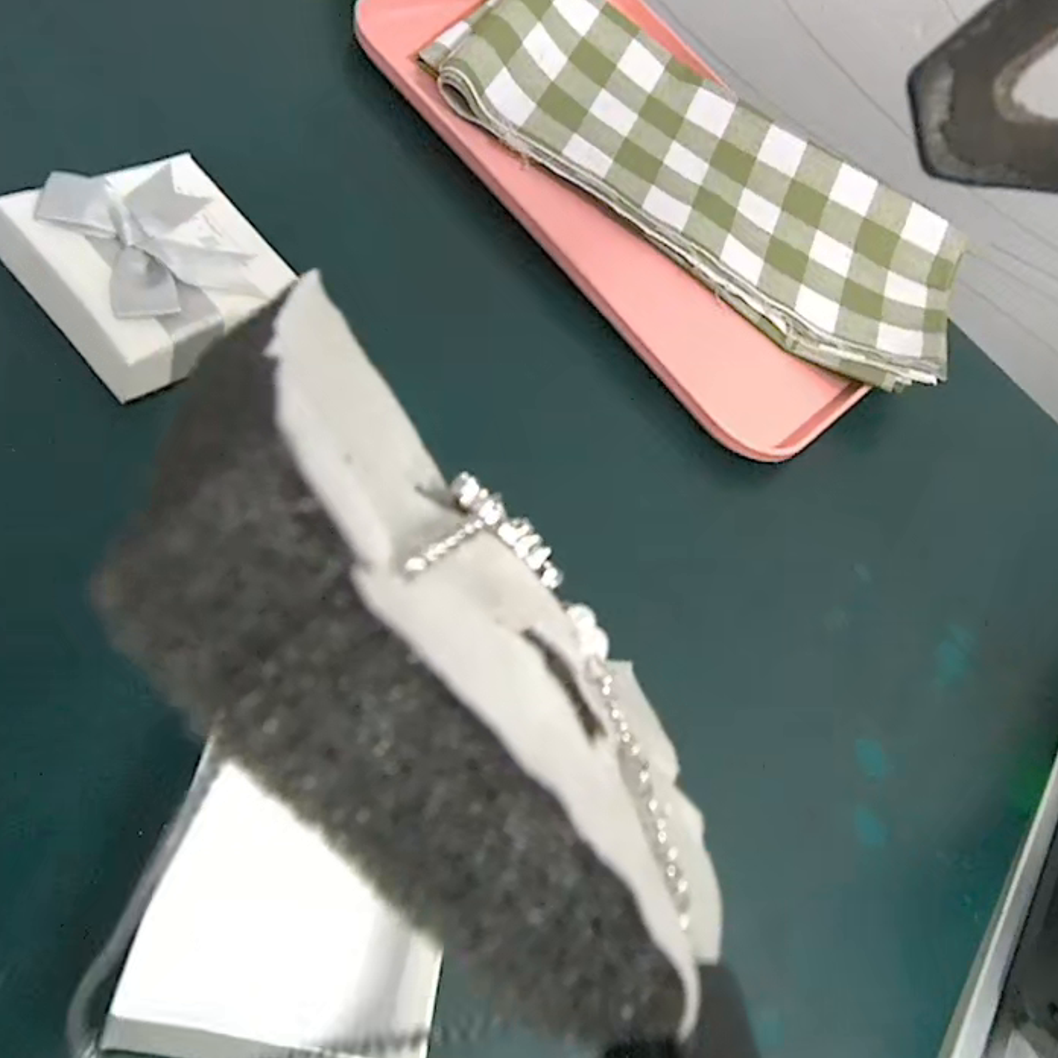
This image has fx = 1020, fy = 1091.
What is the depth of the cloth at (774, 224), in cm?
52.8
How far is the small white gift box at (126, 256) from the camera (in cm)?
36.3
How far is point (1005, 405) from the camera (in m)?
0.61
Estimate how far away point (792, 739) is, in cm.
39.3
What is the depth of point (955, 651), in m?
0.47
